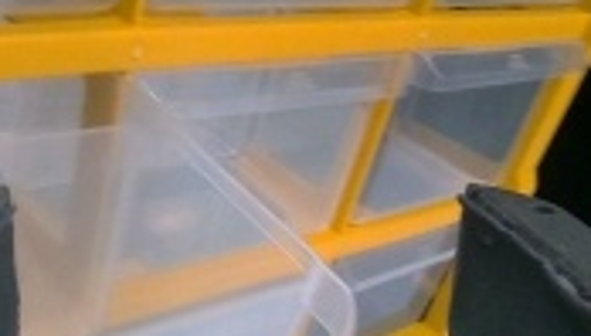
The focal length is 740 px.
1. What distance is the spot at pixel (314,140) from the camera at (meters)? Round it. Reply in plain English.
The spot at pixel (314,140) sits 0.28 meters from the camera.
2. Camera distance of the spot at pixel (385,320) (meters)? Round it. Reply in plain English.
The spot at pixel (385,320) is at a depth of 0.41 meters.
3. whats closer to the camera the spot at pixel (1,120) or the spot at pixel (341,96)
Reply in plain English.
In this photo, of the spot at pixel (1,120) and the spot at pixel (341,96), the one closer to the camera is the spot at pixel (1,120).
4. In this photo, does the spot at pixel (249,157) lie less than 0.46 meters from the point the shot was taken from?
Yes
5. Depth reading at the spot at pixel (399,96) (meters)? Round it. Reply in plain English.
Judging by eye, the spot at pixel (399,96) is 0.29 meters from the camera.
